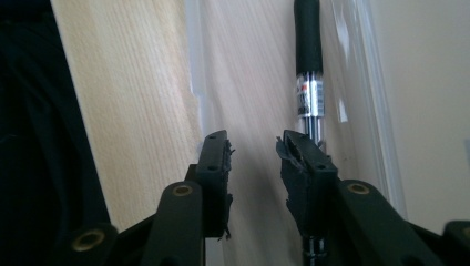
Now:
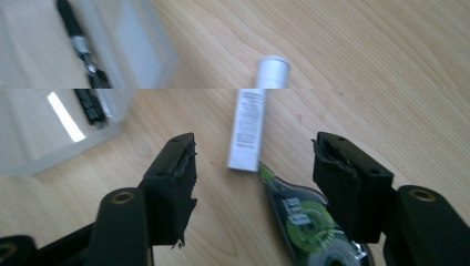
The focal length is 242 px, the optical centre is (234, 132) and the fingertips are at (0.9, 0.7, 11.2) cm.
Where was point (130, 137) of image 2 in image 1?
out of view
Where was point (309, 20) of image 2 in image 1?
out of view
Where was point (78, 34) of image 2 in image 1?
[314, 74]
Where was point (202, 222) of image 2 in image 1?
out of view
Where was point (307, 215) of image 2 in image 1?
out of view
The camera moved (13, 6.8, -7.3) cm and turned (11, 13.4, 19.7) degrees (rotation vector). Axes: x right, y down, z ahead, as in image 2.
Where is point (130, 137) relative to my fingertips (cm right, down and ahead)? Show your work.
In image 1: out of view, so can't triangulate
Estimated depth ≈ 18.0 cm
Right of the camera = (x - centre x) · depth / focal length = (130 - 234) · 18.0 / 242 = -7.7 cm
Down from the camera = (y - centre y) · depth / focal length = (137 - 132) · 18.0 / 242 = 0.4 cm
From the fingertips = (right, down, depth) - fingertips = (-7.7, 0.4, 18.0) - (0.9, 0.7, 11.2) = (-8.6, -0.3, 6.8) cm
Between the fingers? no
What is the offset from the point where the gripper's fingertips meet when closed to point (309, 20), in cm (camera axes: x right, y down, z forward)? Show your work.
In image 1: out of view, so can't triangulate
Estimated depth ≈ 21.6 cm
Right of the camera = (x - centre x) · depth / focal length = (309 - 234) · 21.6 / 242 = 6.7 cm
Down from the camera = (y - centre y) · depth / focal length = (20 - 132) · 21.6 / 242 = -10.0 cm
From the fingertips = (right, down, depth) - fingertips = (6.7, -10.0, 21.6) - (0.9, 0.7, 11.2) = (5.8, -10.7, 10.4) cm
Between the fingers? no
